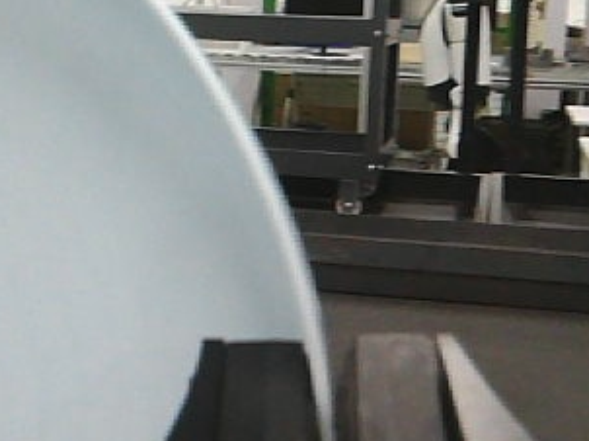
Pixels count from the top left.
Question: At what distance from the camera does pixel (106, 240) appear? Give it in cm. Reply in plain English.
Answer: It's roughly 14.7 cm from the lens.

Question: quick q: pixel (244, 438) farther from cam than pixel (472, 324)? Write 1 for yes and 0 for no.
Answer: 0

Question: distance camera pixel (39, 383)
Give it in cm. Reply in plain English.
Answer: Depth: 15.1 cm.

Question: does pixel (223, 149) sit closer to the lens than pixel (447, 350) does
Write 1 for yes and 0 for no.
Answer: 0

